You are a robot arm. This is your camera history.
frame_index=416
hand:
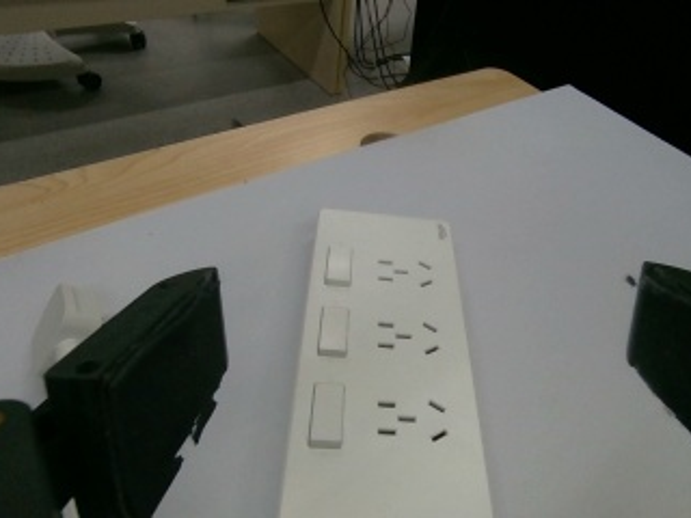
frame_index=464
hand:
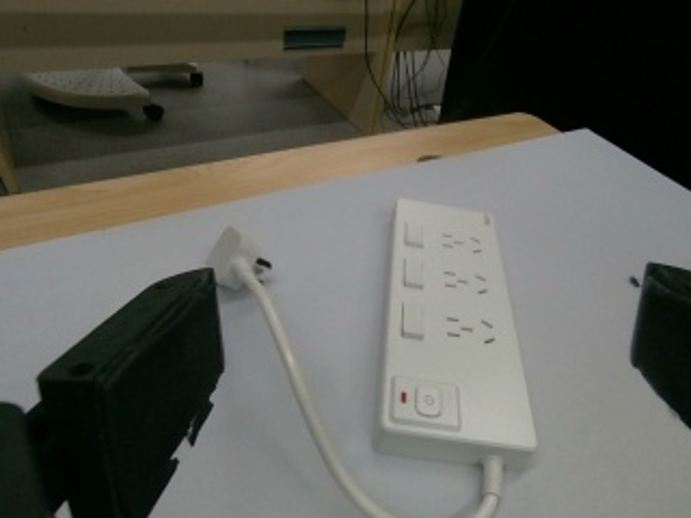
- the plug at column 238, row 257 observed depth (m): 0.31
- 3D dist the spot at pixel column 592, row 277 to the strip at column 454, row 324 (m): 0.17
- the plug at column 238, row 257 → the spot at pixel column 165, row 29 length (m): 1.21
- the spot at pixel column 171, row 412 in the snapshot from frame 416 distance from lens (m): 0.08
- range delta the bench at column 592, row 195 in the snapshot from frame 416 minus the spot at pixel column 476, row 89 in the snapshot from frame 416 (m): -0.15
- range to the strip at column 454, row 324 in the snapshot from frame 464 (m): 0.30
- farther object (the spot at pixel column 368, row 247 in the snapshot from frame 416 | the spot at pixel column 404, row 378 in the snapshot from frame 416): spot at pixel column 368, row 247 in the snapshot from frame 416
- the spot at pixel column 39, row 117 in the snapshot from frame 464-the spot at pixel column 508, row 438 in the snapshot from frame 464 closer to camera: spot at pixel column 508, row 438 in the snapshot from frame 464
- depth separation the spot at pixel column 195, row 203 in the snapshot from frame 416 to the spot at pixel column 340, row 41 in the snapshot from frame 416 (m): 1.24
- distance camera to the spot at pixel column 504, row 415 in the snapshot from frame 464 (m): 0.25
